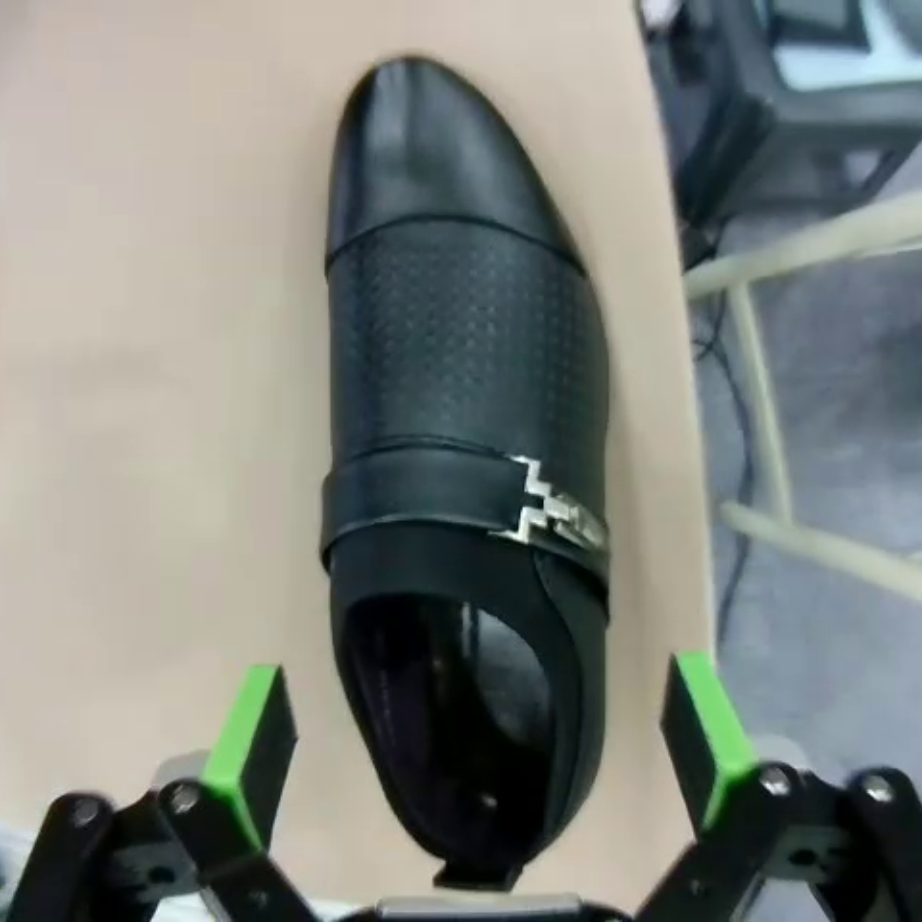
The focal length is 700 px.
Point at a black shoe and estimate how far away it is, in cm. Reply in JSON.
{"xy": [463, 533], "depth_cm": 17.3}
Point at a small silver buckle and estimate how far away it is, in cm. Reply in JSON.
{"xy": [558, 513], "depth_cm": 18.5}
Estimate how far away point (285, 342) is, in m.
0.270
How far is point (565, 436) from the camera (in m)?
0.202
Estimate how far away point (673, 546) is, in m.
0.254
